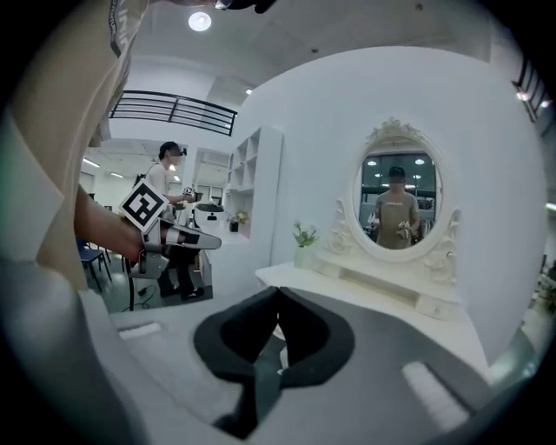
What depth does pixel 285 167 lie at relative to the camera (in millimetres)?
1260

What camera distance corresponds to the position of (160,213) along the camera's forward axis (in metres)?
0.164

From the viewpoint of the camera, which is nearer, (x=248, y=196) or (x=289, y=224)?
(x=289, y=224)

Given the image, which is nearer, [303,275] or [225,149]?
[303,275]

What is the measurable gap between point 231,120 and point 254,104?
1363mm

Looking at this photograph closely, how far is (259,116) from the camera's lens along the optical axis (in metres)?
1.811

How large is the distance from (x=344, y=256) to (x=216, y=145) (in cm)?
356.5

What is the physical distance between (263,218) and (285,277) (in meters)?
0.745

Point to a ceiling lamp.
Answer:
[200, 21]

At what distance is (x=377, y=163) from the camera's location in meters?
0.603

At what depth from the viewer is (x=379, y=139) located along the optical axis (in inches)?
21.62

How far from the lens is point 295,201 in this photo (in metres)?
1.124

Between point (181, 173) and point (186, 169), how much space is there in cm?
15.3

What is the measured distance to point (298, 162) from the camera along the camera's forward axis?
1.111 meters

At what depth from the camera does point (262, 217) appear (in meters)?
1.280

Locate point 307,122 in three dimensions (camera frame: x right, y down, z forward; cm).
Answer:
(26.6, -89.3, 100.9)

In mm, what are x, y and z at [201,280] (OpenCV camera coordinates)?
(-1119, 856, 1676)

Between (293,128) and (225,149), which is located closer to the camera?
(293,128)
